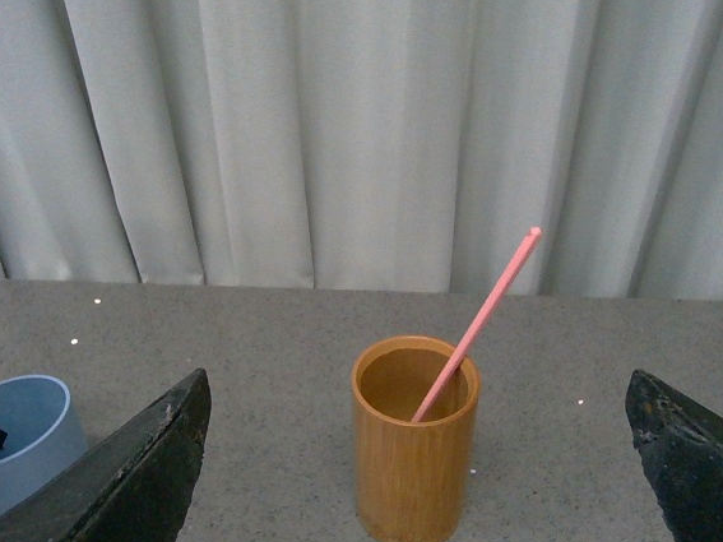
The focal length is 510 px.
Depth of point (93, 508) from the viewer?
6.5 centimeters
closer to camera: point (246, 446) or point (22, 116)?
Point (246, 446)
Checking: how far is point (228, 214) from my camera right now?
58.0 centimeters
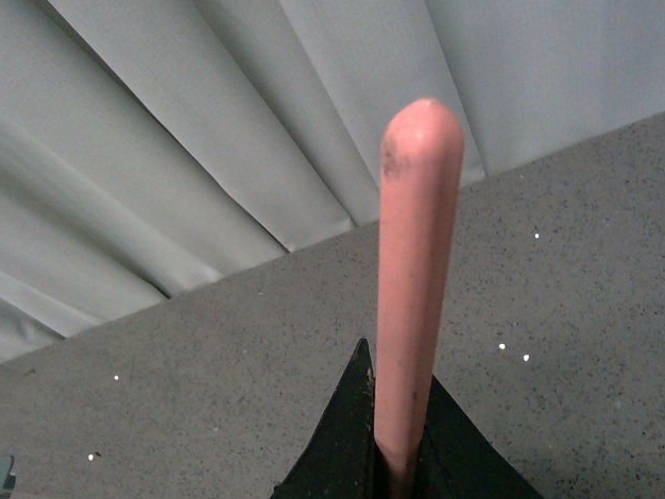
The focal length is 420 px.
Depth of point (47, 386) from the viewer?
54.7 centimeters
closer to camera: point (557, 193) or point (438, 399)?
Point (438, 399)
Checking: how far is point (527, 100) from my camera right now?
35.4 centimeters
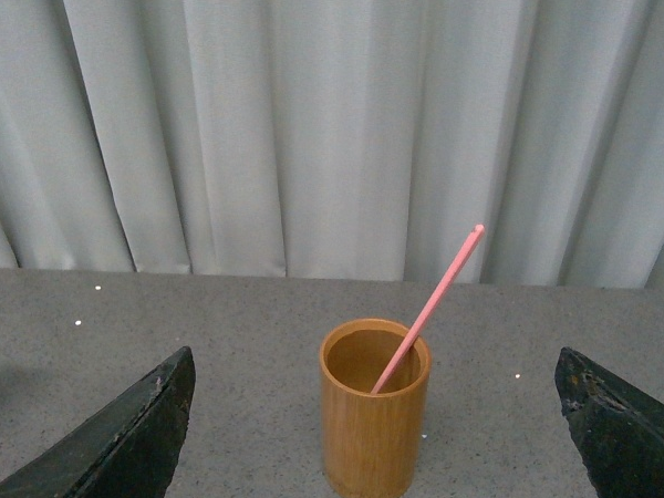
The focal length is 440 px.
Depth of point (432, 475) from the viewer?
36.7 centimeters
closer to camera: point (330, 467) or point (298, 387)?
Point (330, 467)
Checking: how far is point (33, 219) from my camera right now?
62.3 centimeters
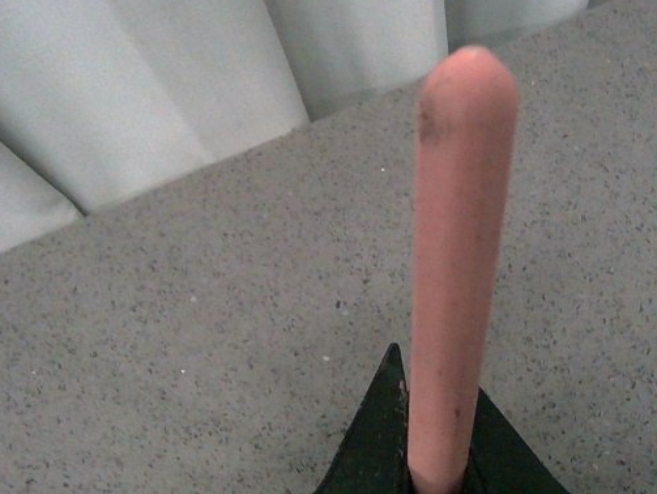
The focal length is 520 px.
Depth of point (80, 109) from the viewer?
30.3 centimeters
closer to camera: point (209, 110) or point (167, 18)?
Point (167, 18)
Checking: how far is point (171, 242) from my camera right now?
32.1 centimeters
